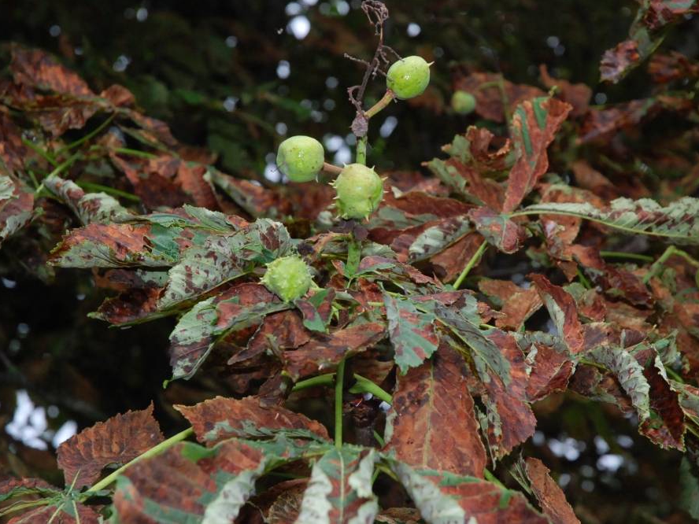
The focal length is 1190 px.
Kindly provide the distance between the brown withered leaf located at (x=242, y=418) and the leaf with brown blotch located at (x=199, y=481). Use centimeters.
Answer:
8.4
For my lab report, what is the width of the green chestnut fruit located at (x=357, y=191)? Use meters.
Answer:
0.035
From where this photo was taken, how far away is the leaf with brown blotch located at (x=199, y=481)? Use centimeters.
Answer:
68.7
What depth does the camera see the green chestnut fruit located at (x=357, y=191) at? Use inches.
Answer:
30.1
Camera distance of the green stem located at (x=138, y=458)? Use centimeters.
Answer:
74.4
